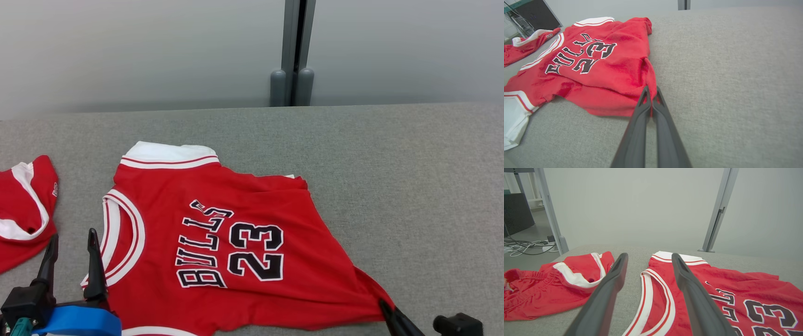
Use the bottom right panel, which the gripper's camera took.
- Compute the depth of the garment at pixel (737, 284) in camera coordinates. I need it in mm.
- Approx. 250mm
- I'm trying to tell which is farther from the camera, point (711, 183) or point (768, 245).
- Point (768, 245)
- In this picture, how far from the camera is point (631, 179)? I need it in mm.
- Approx. 587mm
